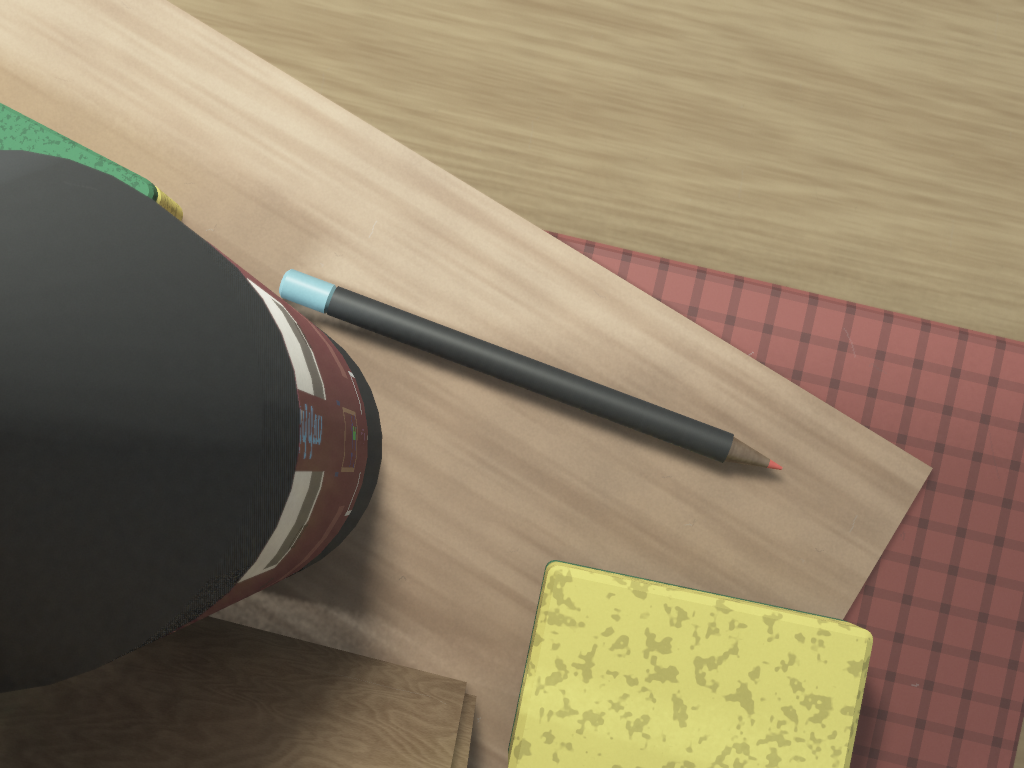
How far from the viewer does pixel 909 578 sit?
0.38 m

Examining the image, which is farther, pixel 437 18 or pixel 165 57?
pixel 437 18

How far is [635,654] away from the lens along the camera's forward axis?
0.35 metres

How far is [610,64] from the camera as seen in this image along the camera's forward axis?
1.22m

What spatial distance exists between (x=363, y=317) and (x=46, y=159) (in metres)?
0.18

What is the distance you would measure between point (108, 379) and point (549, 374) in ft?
0.71

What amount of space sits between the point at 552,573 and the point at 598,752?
0.152 ft

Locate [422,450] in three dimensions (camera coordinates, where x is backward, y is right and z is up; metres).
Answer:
(-0.376, -0.025, -0.018)

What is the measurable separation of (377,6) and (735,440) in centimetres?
93.6

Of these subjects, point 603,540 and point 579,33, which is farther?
point 579,33

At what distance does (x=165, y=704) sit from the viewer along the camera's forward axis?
0.840ft

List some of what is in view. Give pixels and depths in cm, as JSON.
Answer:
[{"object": "pen", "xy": [519, 370], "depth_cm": 36.9}]

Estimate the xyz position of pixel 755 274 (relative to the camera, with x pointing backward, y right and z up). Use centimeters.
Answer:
(-120.3, 21.5, 9.7)

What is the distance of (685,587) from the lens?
0.37m

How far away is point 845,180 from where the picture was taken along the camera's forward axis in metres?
1.21

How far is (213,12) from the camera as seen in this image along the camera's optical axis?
1.22 metres

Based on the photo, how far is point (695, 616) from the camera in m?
0.35

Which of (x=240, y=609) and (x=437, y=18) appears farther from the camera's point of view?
(x=437, y=18)
